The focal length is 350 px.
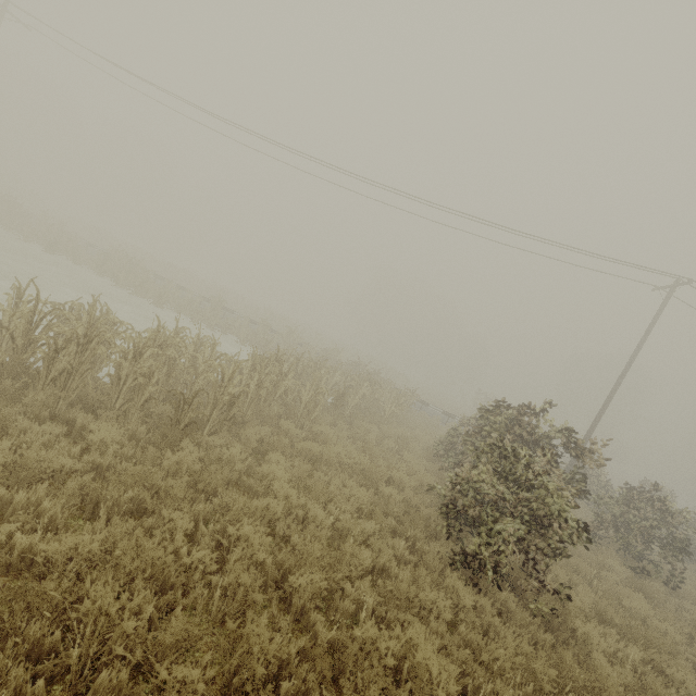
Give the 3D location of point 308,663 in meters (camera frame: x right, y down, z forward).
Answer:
(-0.38, 3.05, 3.36)

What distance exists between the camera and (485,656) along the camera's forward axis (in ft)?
14.3

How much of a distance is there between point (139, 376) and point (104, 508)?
2.81m

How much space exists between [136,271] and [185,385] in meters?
19.3

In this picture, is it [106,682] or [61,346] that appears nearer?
[106,682]

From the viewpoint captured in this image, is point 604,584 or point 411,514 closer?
point 411,514

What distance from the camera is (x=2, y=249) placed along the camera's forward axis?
19.4 metres

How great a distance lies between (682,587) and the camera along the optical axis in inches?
431

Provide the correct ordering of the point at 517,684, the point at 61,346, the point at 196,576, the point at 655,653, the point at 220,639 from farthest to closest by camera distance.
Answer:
the point at 655,653 > the point at 61,346 > the point at 517,684 > the point at 196,576 > the point at 220,639

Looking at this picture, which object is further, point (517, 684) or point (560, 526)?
point (560, 526)

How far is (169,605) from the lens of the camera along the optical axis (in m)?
3.63

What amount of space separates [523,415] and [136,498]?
8.64 m

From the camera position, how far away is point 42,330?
6.06 meters

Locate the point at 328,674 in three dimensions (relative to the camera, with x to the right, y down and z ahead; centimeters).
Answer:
(-18, 309, 329)

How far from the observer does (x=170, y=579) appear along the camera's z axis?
3.76 m

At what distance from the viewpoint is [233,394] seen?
741 cm

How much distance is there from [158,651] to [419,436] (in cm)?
1391

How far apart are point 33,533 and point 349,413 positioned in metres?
11.0

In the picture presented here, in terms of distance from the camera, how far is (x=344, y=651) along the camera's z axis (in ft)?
12.6

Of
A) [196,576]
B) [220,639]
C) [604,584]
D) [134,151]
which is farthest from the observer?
[134,151]
